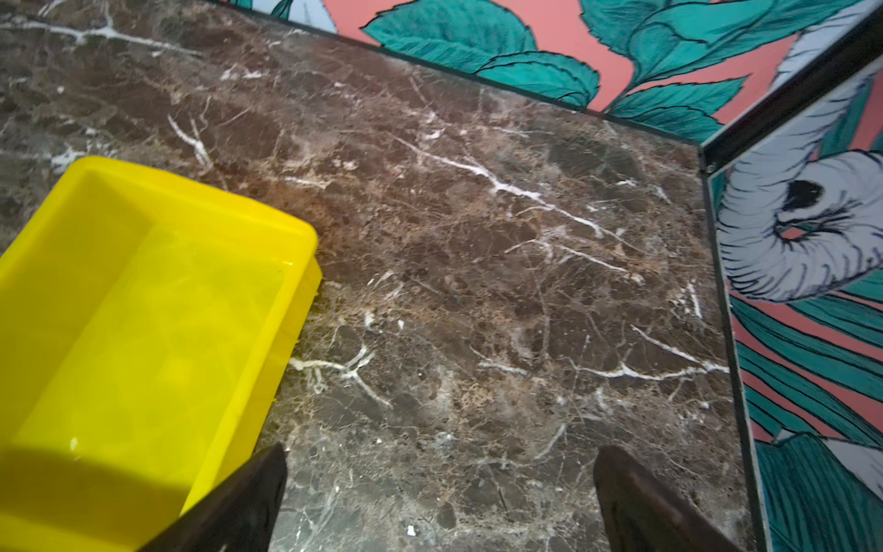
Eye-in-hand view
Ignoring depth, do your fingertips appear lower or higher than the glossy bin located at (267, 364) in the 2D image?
lower
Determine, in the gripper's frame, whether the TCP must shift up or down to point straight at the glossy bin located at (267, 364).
down
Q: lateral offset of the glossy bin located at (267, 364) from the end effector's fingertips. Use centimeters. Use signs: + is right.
-11.7
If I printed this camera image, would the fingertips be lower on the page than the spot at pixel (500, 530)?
no
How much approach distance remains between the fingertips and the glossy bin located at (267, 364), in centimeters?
10.1
